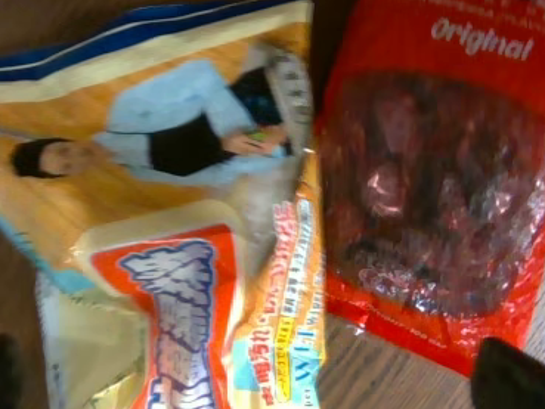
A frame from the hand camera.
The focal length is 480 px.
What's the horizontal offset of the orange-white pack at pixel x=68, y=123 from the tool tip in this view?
Estimate: 6.0 centimeters to the left.
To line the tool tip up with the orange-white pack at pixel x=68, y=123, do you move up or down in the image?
Head up to aim at the orange-white pack at pixel x=68, y=123.
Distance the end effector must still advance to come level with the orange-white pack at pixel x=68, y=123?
Approx. 8.5 centimeters.
